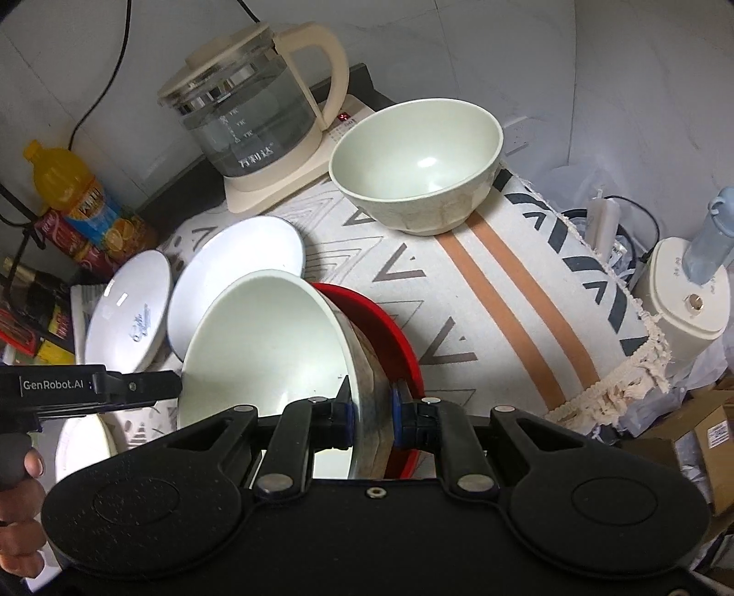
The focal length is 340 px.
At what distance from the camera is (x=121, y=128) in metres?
0.356

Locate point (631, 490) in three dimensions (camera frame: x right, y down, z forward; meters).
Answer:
(0.048, 0.036, 0.043)

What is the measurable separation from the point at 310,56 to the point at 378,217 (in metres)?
0.351

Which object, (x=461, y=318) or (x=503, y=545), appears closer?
(x=503, y=545)

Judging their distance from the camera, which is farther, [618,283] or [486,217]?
[486,217]

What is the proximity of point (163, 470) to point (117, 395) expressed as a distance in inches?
4.93

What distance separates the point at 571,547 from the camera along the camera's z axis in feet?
0.112

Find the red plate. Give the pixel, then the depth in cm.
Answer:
(390, 330), 17.3 cm

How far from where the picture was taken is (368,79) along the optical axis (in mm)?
472

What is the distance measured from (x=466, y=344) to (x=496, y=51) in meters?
0.620

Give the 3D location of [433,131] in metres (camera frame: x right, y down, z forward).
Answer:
(0.058, -0.168, 0.310)

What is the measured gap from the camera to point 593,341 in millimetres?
219

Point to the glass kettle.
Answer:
(248, 124)

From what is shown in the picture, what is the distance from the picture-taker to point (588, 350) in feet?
0.717

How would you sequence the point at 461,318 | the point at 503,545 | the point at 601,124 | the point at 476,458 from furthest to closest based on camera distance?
the point at 601,124, the point at 461,318, the point at 476,458, the point at 503,545

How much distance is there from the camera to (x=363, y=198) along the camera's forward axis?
245 mm

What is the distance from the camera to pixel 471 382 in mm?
237

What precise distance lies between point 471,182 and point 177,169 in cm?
47.2

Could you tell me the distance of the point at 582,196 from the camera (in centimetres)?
70.2
